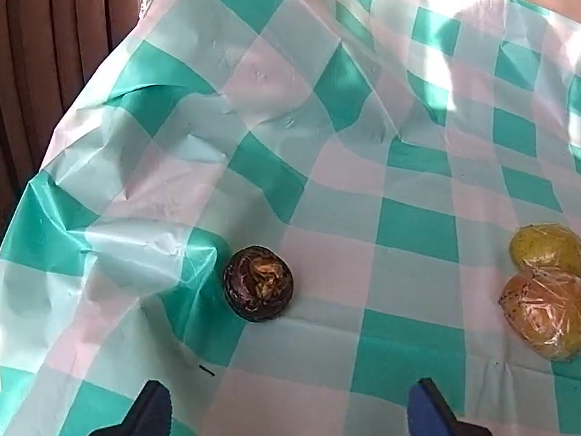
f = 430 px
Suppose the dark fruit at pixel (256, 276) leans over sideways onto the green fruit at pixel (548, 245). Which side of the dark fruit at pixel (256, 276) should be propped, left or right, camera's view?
right
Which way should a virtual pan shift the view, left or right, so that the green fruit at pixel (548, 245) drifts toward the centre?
right
